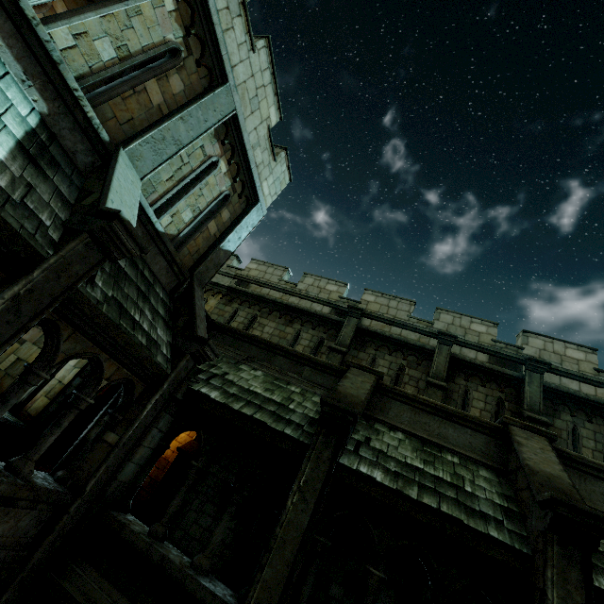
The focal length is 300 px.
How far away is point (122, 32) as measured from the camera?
16.6 ft

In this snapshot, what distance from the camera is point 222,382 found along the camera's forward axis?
6.87 metres

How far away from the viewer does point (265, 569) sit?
4.35 m

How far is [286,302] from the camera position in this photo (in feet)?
43.8

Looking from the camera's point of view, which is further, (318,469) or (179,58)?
(179,58)

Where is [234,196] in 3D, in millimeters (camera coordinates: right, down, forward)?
(-1966, -3065, 8797)

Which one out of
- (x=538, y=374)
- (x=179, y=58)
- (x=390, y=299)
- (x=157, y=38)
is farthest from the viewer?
(x=390, y=299)

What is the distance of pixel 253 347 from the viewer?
8.64 metres

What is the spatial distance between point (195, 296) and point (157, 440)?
318 centimetres

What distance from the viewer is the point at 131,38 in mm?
5215

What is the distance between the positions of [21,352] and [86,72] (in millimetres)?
12268

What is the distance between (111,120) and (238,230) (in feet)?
13.5

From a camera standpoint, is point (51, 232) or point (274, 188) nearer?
point (51, 232)

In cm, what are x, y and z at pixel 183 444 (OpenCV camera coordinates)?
(-380, 455, 968)

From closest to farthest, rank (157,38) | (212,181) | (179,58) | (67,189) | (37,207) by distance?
1. (37,207)
2. (67,189)
3. (157,38)
4. (179,58)
5. (212,181)

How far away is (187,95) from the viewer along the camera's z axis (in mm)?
6500

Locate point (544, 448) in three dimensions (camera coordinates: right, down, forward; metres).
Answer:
(4.61, 2.79, 5.75)

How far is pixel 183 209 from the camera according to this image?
7250 mm

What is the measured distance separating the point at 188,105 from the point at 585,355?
1405 cm

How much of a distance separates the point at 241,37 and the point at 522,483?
10934 millimetres

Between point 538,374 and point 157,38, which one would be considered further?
point 538,374

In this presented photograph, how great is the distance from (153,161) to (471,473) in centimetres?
861

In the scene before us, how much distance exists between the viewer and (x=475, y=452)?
6.35m
